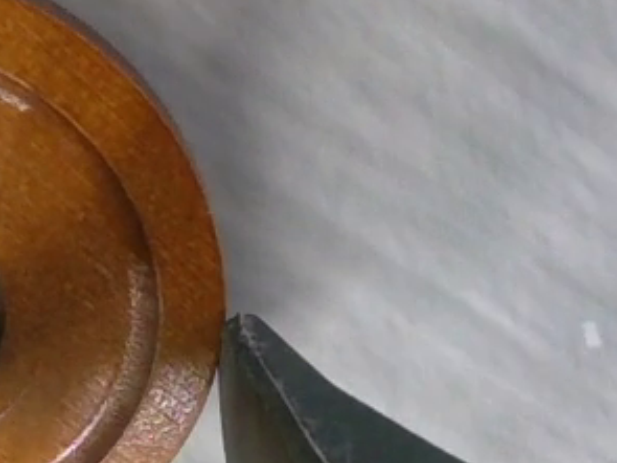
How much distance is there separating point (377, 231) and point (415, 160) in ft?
0.043

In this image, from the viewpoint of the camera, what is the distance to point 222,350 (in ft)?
0.471

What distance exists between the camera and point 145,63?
0.135m

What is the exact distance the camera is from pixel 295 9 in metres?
0.137

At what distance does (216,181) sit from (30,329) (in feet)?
0.124

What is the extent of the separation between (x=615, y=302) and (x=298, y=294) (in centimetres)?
5.5

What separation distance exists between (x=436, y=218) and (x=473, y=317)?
0.067 ft

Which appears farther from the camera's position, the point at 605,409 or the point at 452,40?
the point at 605,409

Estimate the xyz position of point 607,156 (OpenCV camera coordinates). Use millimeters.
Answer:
(47, -12, 157)

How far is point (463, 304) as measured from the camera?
163 millimetres

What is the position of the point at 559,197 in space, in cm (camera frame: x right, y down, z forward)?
(4.0, -0.6, 15.9)

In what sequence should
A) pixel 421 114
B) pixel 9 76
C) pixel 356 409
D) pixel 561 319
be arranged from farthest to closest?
1. pixel 561 319
2. pixel 421 114
3. pixel 9 76
4. pixel 356 409

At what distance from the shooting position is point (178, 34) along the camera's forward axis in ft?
0.440

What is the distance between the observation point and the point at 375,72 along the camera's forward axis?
0.470 feet

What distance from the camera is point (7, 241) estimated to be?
0.436 feet

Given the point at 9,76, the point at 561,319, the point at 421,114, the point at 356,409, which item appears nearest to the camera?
the point at 356,409

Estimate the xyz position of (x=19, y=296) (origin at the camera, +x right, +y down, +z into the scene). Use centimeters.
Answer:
(-4.5, 1.0, 13.6)

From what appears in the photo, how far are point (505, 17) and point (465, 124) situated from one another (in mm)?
17

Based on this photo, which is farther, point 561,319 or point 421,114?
point 561,319

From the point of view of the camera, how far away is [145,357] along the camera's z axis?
0.474ft

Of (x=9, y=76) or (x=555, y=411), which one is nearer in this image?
(x=9, y=76)

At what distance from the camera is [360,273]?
0.156 metres
